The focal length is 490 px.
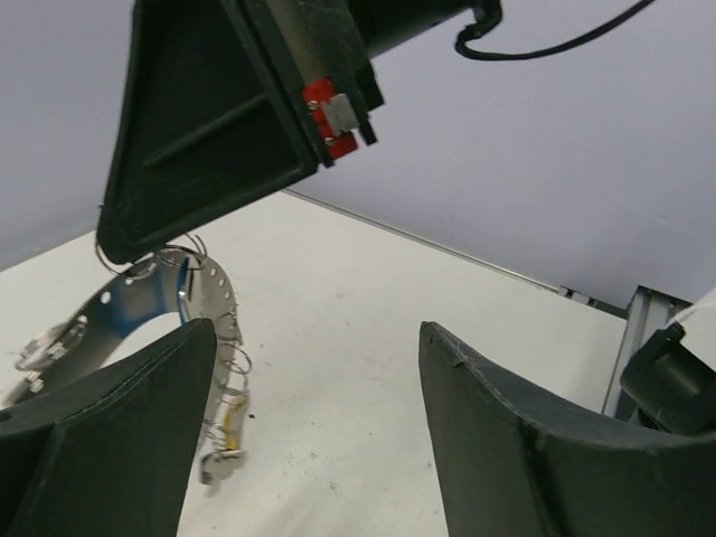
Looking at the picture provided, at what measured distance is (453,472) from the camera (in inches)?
4.10

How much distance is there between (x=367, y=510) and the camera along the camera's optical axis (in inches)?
15.57

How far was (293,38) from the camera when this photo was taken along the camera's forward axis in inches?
4.63

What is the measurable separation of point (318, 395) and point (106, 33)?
579 mm

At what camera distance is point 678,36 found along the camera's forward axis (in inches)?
21.18

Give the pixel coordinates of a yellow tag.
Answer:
(226,430)

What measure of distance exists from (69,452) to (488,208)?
726mm

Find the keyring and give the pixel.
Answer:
[152,301]

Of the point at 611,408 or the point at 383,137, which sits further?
the point at 383,137

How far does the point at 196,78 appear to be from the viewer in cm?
13.4

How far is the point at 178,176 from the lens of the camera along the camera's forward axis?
0.470ft

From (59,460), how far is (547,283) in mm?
732

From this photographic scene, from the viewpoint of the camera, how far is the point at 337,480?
1.362ft

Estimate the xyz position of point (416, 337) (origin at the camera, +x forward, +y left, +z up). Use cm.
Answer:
(57.4, -6.8, -8.1)

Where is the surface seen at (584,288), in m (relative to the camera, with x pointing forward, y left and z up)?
(0.716, -0.327, -0.029)

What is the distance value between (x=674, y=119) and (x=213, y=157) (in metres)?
0.608

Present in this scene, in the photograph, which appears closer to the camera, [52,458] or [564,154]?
[52,458]

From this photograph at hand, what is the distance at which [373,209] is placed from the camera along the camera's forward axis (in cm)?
86.1

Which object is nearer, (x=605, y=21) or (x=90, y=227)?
(x=605, y=21)
